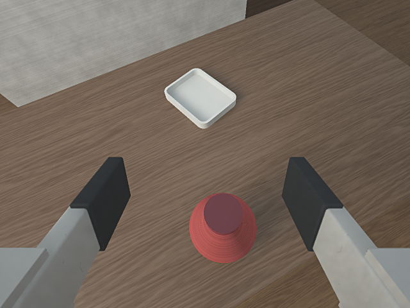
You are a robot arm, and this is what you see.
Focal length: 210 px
Which is more close to camera, the tray seen at x=200, y=97 or the bottle seen at x=223, y=222?
A: the bottle B: the tray
A
Please estimate how far pixel x=85, y=289 lies from the tray seen at x=200, y=97.
A: 0.559 m B: 0.398 m
B
i need the depth for pixel x=269, y=54
A: 0.527 m B: 0.848 m
A
So how far away from us is pixel x=85, y=289 in this picture?
A: 0.147 m B: 0.322 m
B
Pixel x=2, y=215 is how far from the camera?
A: 1.100 m B: 0.650 m C: 1.863 m D: 0.384 m
D
Compared to pixel x=4, y=161, how much farther from the lens is pixel x=255, y=15?
A: 0.168 m B: 0.242 m C: 0.507 m D: 0.351 m
A
In this picture, how far from the camera is pixel x=52, y=171?
A: 0.418 m B: 0.245 m C: 0.144 m
A
please estimate depth for pixel x=399, y=102
A: 0.906 m B: 0.438 m C: 1.303 m D: 0.630 m
B
